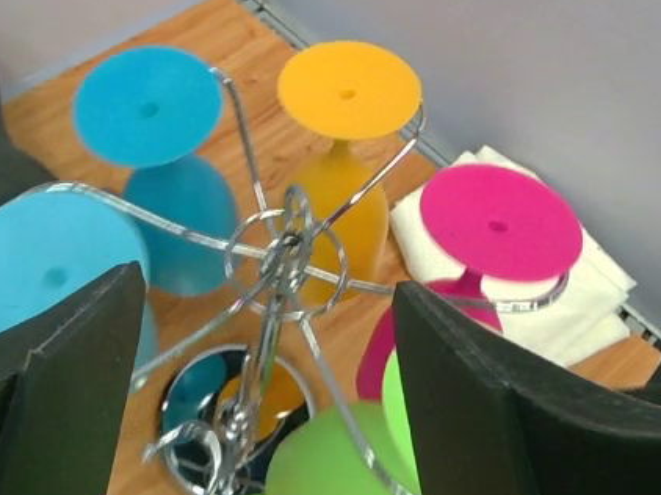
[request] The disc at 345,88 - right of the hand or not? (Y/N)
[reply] Y
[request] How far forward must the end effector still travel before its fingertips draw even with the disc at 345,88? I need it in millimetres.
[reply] ~180 millimetres
